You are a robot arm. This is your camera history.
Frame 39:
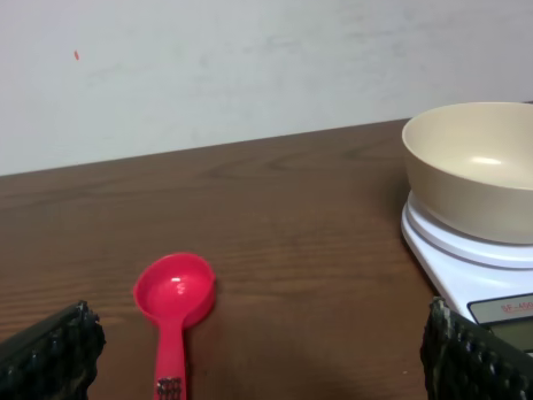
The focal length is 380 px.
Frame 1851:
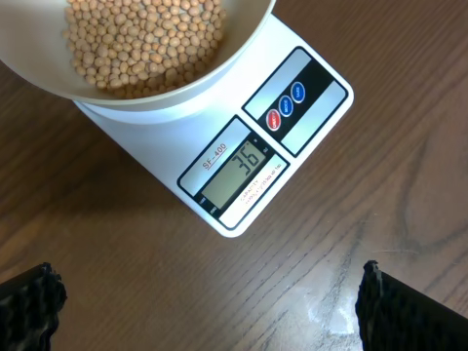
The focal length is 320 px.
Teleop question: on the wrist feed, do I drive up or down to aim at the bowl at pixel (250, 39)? Up
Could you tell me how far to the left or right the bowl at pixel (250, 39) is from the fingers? Right 0.019 m
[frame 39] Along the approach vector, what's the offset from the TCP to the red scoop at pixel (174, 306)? Approximately 0.167 m
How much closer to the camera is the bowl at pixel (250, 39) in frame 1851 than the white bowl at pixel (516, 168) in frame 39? 0.205 m
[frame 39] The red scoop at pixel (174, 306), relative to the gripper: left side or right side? Left
